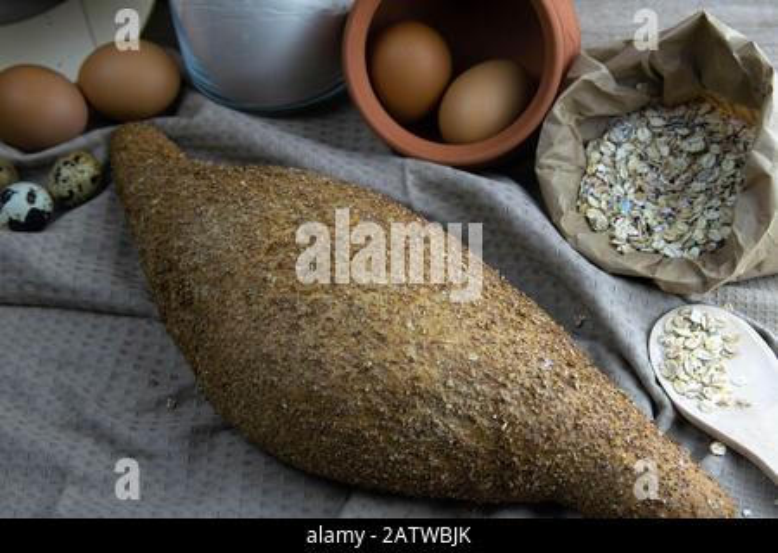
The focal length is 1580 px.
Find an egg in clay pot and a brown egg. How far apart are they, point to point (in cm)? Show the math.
Egg in clay pot: at (410, 69), depth ≈ 85.0 cm
Brown egg: at (130, 82), depth ≈ 86.6 cm
Difference in the image plane ≈ 15.3 cm
Depth difference = 86.6 − 85.0 = 1.6 cm
Total distance = √(difference in the image plane² + depth difference²) = √(15.3² + 1.6²) = 15.4 cm
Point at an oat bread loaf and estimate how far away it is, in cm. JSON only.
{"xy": [382, 353], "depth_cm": 73.2}
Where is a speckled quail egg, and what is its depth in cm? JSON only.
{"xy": [75, 178], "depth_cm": 85.1}
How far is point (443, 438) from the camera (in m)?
0.725
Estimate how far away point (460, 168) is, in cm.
85.4
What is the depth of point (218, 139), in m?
0.859
